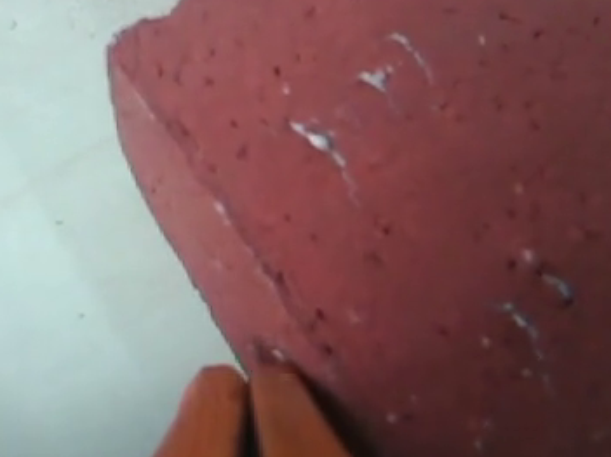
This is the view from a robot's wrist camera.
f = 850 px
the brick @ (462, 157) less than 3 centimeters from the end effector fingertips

nope

